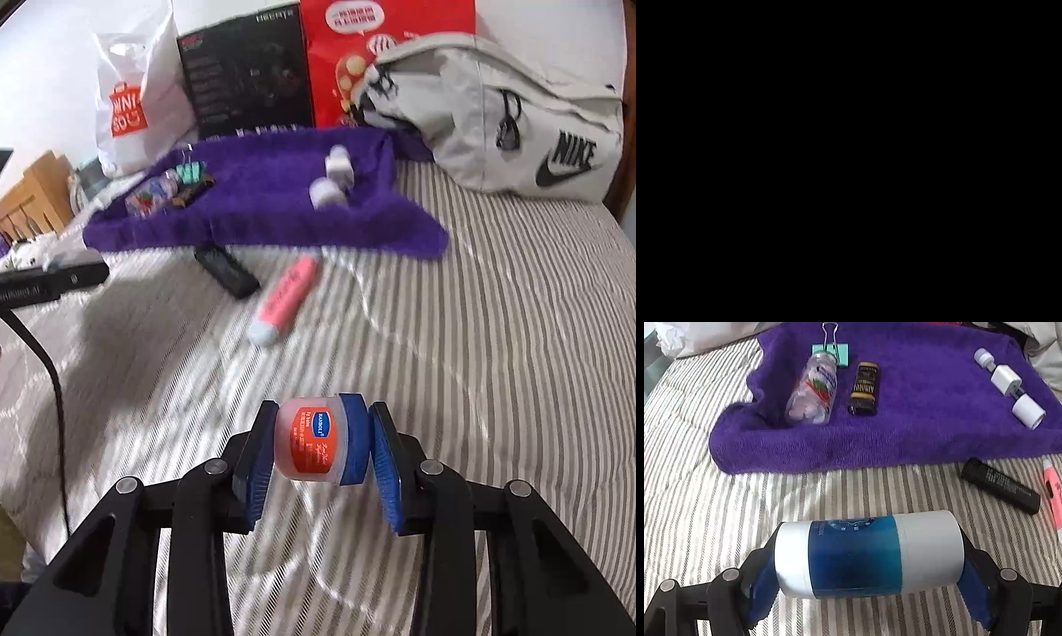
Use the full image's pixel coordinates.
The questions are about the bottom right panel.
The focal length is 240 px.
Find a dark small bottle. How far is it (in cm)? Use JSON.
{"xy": [864, 383], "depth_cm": 22.6}
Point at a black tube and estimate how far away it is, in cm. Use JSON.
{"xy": [1000, 485], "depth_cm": 17.5}
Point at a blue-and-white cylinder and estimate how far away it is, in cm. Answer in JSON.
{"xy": [869, 554], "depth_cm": 8.6}
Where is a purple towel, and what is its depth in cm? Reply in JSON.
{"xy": [912, 427], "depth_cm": 16.7}
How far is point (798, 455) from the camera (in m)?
0.16
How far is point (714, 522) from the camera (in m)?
0.15
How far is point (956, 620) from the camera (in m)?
0.12
